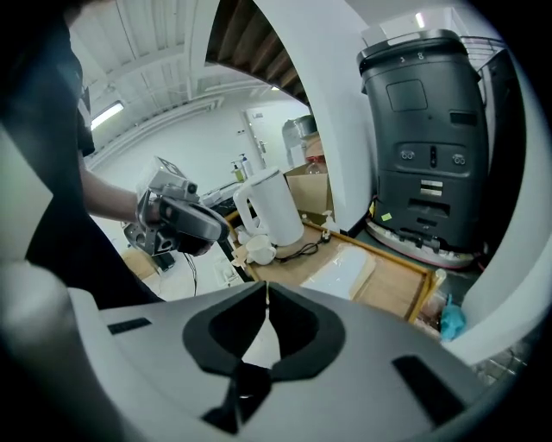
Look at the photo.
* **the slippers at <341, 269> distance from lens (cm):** 27.0
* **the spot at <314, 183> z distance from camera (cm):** 79.6
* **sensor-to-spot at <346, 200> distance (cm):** 67.6
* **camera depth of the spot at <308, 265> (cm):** 35.8
